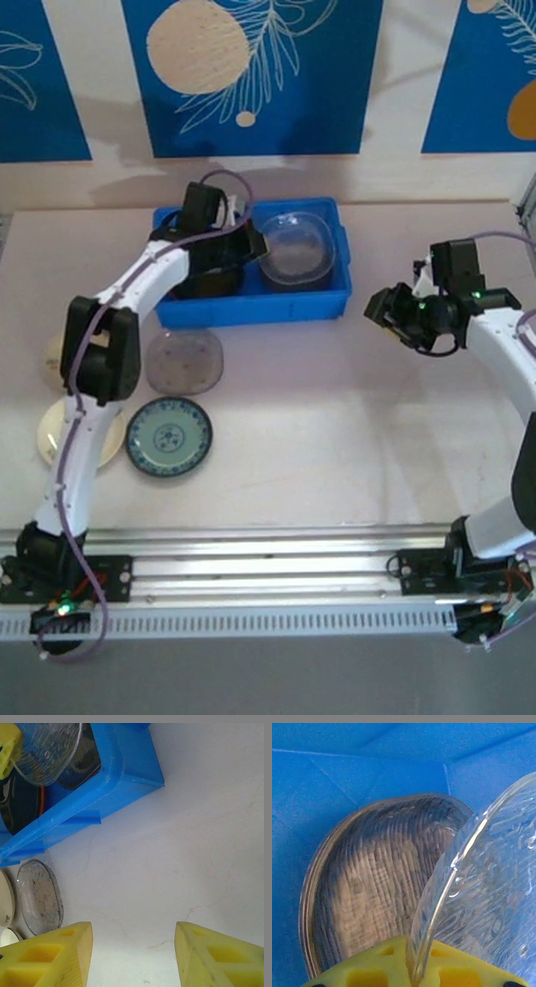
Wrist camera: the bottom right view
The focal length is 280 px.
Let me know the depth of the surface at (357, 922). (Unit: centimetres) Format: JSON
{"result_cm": 13.6}
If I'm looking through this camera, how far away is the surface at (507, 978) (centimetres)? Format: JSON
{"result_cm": 6.5}
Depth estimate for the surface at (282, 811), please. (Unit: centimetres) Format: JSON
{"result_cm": 13.0}
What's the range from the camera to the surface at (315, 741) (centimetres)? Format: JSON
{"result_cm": 12.6}
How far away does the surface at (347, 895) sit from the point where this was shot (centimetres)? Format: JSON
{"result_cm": 13.3}
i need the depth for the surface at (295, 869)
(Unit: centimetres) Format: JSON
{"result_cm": 13.3}
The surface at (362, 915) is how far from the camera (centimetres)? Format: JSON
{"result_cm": 13.9}
